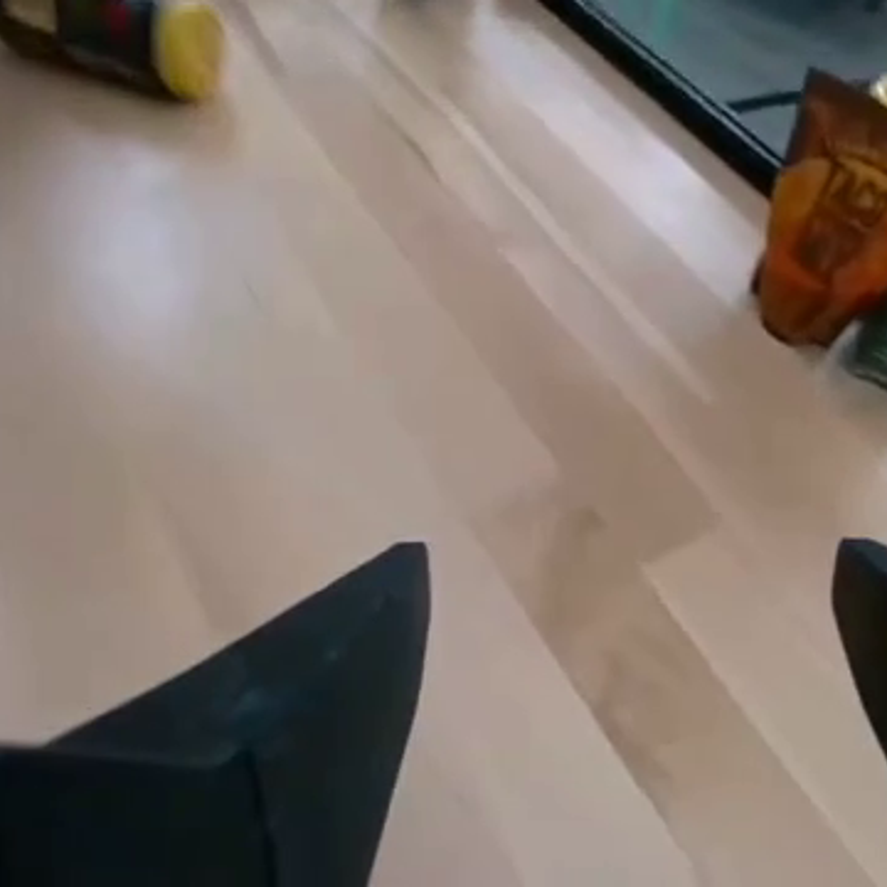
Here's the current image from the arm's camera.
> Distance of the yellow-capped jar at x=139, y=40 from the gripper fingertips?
42.6cm.
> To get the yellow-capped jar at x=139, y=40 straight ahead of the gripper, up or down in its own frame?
Up.
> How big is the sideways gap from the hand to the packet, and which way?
12.4cm right.
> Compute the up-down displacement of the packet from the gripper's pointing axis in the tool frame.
4.1cm up.
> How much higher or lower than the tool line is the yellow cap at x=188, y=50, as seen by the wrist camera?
10.0cm up.
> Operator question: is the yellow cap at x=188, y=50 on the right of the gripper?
No.
